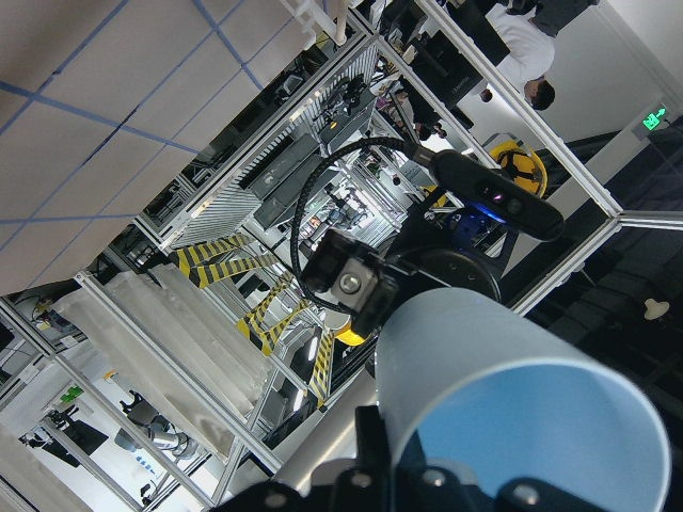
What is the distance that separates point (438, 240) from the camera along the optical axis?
1.004 feet

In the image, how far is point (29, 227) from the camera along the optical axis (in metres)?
0.913

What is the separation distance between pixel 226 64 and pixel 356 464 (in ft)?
3.336

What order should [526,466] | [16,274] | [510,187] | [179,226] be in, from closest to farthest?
[526,466] → [510,187] → [16,274] → [179,226]

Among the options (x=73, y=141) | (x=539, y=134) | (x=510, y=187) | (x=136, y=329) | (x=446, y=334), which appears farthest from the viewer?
(x=136, y=329)

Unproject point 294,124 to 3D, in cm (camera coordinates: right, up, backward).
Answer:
(-20.3, 53.9, -199.3)

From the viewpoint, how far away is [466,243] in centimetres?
29.3

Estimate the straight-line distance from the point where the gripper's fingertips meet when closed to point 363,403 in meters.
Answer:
0.398

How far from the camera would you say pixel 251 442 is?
5.146 feet

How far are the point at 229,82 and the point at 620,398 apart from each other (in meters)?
1.110

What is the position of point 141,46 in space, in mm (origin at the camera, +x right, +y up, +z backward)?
(-296, 308, -719)

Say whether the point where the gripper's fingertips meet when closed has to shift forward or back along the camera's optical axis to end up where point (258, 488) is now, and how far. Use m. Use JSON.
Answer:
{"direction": "back", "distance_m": 0.053}

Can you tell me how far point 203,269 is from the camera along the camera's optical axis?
2.280m

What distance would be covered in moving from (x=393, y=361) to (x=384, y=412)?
19 mm

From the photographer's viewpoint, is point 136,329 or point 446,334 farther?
point 136,329

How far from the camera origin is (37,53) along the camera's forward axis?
1.872ft

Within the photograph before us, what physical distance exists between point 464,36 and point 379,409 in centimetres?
129.7

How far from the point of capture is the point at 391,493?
115 mm

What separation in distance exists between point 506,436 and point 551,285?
4.130 ft

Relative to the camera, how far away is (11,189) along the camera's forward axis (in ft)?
2.497

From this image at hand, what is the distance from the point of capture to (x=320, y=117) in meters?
2.209

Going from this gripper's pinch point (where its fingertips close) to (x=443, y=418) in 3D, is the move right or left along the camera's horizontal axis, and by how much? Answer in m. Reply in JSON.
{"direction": "right", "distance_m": 0.026}

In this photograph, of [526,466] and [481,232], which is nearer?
[526,466]

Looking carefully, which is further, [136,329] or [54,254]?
[136,329]

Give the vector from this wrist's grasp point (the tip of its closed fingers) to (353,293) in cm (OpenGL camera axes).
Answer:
(-0.9, 4.3, -4.2)

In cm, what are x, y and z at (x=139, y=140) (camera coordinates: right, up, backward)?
(-40.6, 23.3, -97.9)
